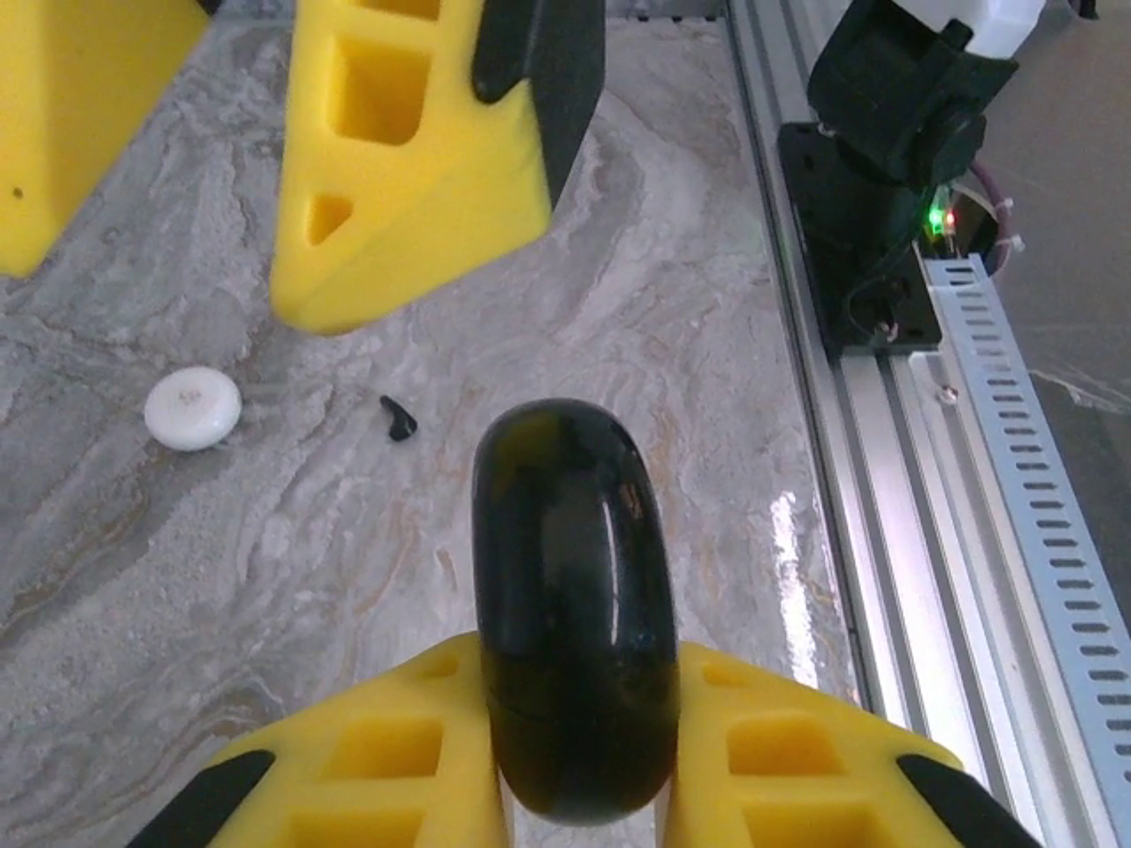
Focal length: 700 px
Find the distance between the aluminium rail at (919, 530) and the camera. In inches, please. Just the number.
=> 14.3
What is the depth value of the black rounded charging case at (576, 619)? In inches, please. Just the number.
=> 2.4
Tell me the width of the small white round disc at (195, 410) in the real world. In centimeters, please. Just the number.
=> 5.0
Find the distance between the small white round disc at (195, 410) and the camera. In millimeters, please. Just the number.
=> 372
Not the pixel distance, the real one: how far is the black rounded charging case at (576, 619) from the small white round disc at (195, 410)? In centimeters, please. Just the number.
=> 37.3
